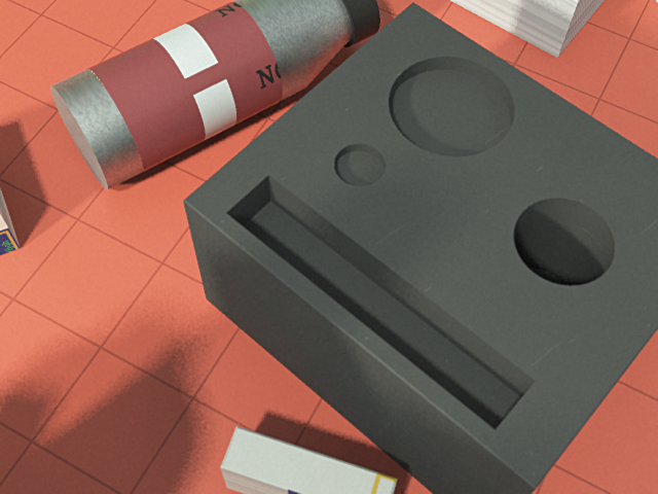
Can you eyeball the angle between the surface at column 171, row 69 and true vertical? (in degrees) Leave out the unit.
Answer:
73
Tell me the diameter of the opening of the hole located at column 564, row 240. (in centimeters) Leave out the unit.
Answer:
3.0
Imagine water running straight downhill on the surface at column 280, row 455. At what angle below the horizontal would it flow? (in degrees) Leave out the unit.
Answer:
0
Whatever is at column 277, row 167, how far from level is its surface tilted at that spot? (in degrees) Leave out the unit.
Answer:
0
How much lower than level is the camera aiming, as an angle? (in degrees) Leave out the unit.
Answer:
61
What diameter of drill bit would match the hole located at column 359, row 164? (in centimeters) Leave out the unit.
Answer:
1.6
